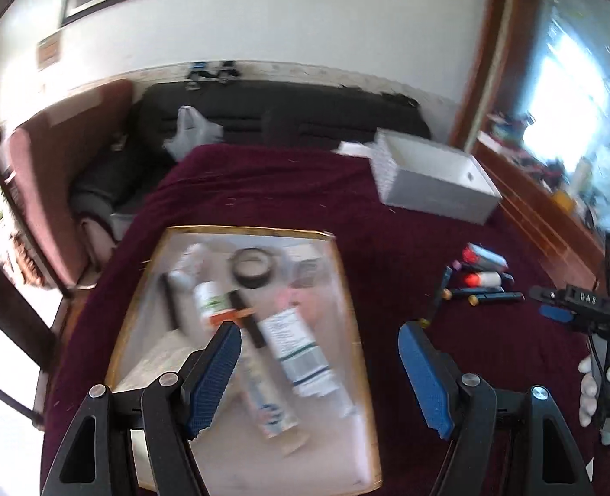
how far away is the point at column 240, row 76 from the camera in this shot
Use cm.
136.5
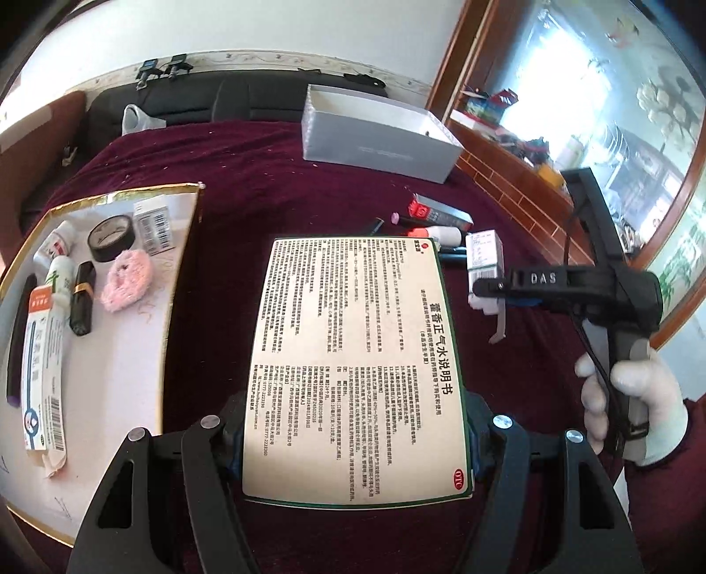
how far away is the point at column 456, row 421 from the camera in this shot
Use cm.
7.3
